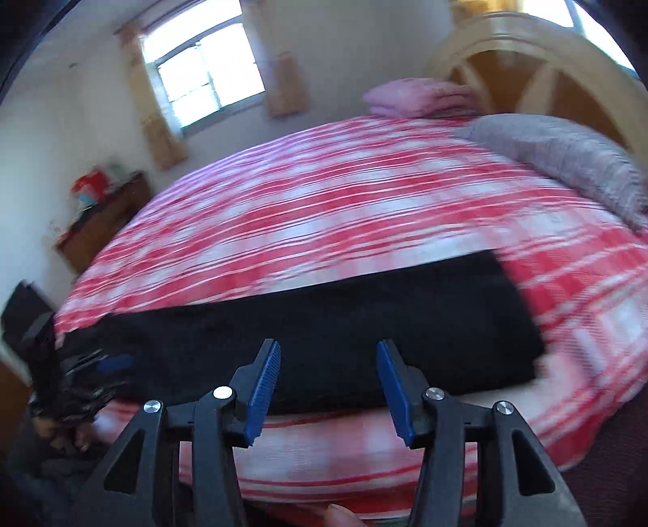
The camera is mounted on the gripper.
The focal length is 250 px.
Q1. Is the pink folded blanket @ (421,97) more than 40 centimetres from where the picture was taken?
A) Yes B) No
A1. A) Yes

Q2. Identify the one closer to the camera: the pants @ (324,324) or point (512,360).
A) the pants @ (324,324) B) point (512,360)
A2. B) point (512,360)

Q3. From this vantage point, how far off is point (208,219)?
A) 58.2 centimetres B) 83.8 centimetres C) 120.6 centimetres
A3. A) 58.2 centimetres

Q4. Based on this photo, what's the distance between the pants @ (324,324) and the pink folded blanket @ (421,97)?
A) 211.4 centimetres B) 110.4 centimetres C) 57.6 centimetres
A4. B) 110.4 centimetres

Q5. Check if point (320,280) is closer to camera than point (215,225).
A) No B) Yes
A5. B) Yes

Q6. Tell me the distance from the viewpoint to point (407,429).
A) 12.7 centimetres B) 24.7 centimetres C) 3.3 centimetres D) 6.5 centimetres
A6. D) 6.5 centimetres

